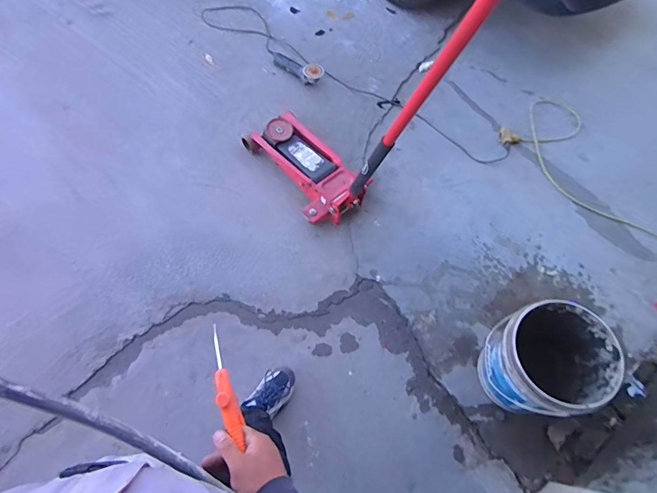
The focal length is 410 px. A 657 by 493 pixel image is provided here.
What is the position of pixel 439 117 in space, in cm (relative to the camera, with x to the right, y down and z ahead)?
(50.4, -59.0, 188.8)

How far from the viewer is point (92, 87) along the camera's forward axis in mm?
1933

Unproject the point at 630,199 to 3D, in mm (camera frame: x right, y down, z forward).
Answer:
(1378, -213, 1893)

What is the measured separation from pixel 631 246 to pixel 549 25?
49.27 inches

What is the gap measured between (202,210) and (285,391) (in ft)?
2.572

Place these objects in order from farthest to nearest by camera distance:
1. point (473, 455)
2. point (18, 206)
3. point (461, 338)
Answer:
point (18, 206), point (461, 338), point (473, 455)

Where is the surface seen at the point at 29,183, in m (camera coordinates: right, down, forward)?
(-1.229, -0.260, 1.706)

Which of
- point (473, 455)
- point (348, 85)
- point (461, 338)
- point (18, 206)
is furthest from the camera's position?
point (348, 85)

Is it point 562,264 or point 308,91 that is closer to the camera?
point 562,264

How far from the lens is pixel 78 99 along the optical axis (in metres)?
1.901

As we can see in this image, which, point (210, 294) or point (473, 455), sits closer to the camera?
point (473, 455)

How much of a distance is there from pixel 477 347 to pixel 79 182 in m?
1.691

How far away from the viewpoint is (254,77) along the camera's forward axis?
1.974m

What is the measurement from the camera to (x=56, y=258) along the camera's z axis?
1.551 metres

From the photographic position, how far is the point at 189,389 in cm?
139.2

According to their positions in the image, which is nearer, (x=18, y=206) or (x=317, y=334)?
(x=317, y=334)

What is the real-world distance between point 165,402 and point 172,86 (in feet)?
4.606

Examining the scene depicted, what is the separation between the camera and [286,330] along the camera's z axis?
4.908 ft

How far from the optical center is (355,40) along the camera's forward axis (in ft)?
7.097

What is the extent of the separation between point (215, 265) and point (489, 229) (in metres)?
1.111

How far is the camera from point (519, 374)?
112.3 cm

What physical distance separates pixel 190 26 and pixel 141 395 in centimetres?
178.4

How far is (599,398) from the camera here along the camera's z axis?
113.0cm
